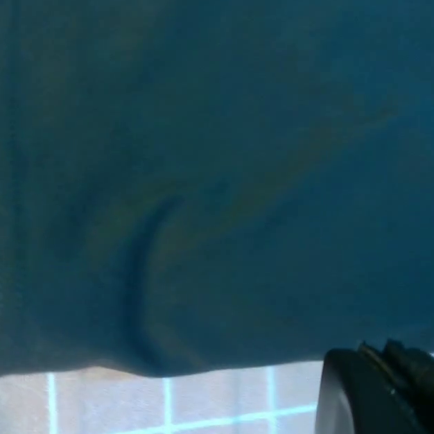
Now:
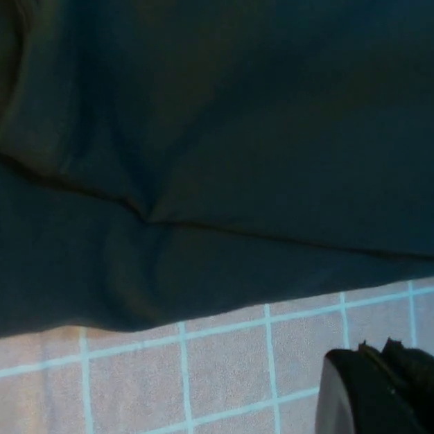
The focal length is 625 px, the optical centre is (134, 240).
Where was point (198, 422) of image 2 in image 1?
out of view
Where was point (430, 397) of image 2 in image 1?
on the gripper
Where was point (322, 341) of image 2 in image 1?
out of view
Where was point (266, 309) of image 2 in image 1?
out of view
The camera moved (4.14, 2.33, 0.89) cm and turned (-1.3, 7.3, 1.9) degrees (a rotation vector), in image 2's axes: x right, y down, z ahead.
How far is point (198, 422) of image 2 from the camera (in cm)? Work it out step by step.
In image 1: out of view, so can't triangulate
Depth by eye ≈ 28.8 cm
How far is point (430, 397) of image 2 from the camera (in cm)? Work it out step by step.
In image 1: it moves with the camera, so can't triangulate
Depth by eye ≈ 9.8 cm
